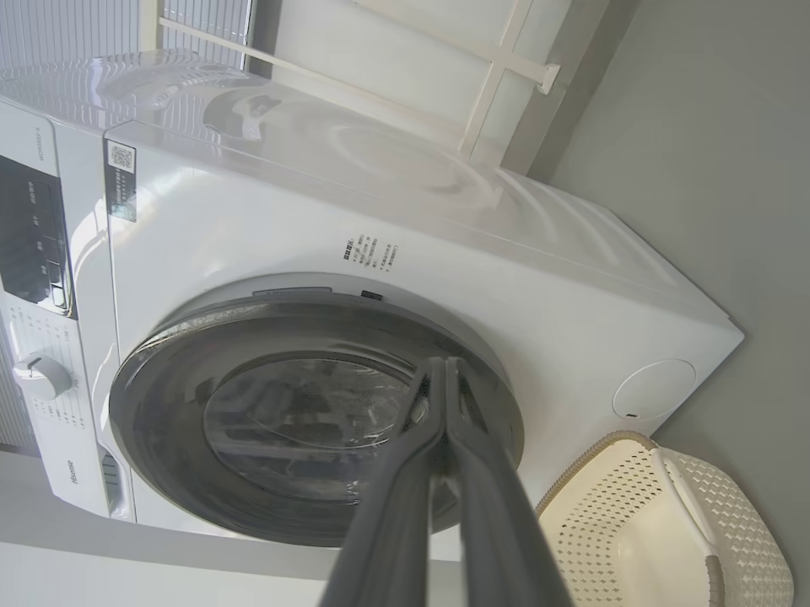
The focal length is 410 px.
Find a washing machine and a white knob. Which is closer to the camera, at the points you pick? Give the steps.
Washing machine: pixel (251, 249), depth ≈ 38.7 cm
White knob: pixel (41, 376), depth ≈ 44.7 cm
Compare the depths: 38.7 < 44.7
Closer to the camera: washing machine
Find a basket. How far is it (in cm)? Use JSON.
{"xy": [630, 512], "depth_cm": 59.6}
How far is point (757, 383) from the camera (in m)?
0.483
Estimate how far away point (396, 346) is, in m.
0.424
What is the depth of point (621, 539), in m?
0.616
